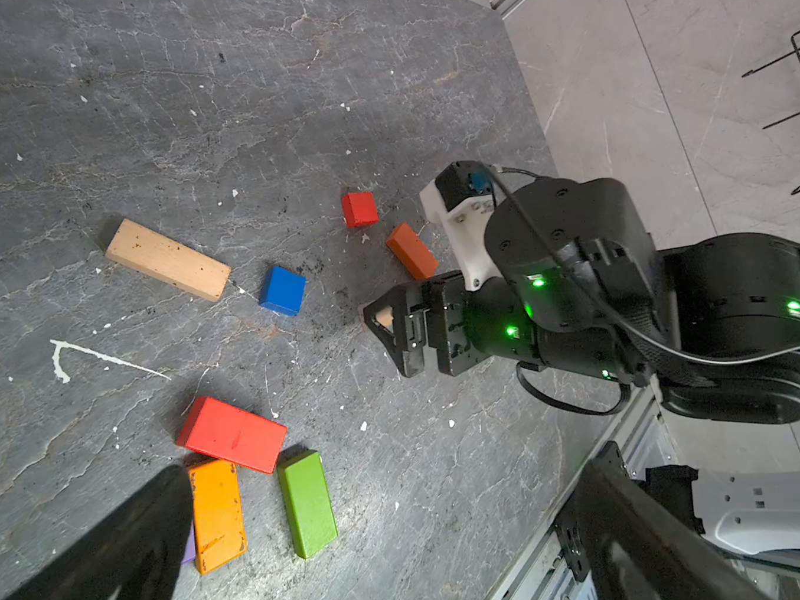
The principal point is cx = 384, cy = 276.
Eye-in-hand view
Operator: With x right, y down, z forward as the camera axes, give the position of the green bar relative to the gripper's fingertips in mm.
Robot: (-62, 96, 199)
